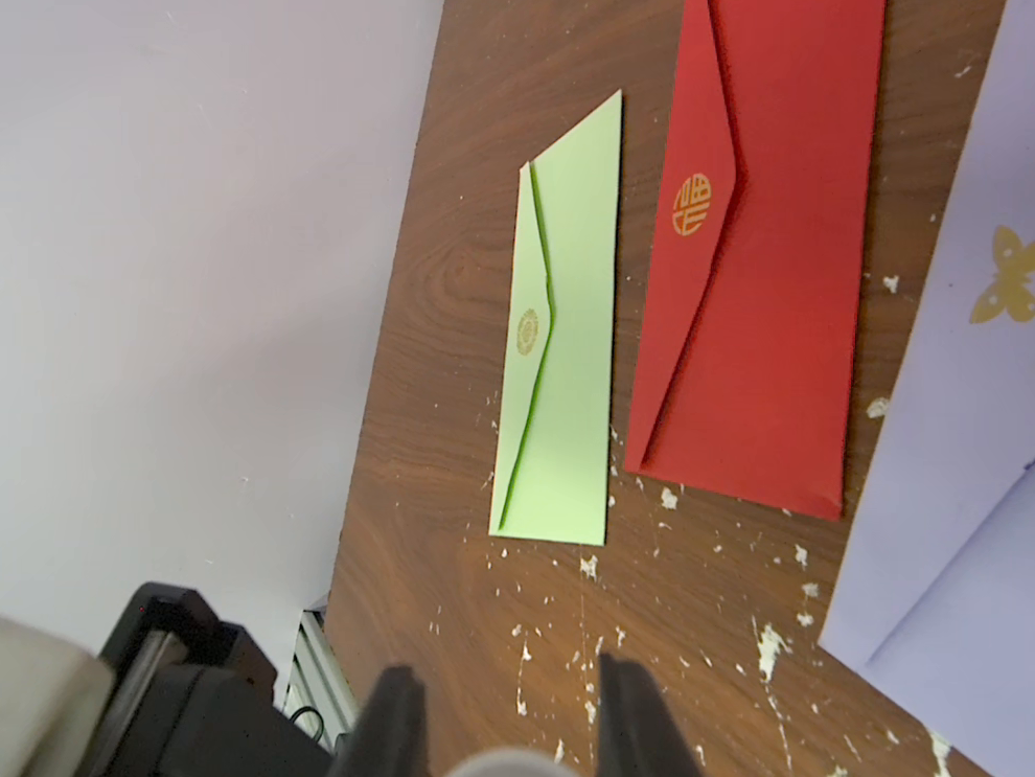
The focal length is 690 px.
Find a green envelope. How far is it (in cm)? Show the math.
Location: (550, 484)
Endpoints: (546, 539), (574, 127)
Size in the image = √((574 − 546)² + (539 − 127)²) = 413 px
Actual size ≈ 24.7 cm
Distance = focal length × actual size ÷ size in the image = 690 × 24.7 ÷ 413 = 41.3 cm
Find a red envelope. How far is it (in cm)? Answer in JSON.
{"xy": [752, 297], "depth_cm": 29.4}
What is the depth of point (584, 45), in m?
0.481
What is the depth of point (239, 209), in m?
0.736
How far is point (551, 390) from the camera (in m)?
0.428
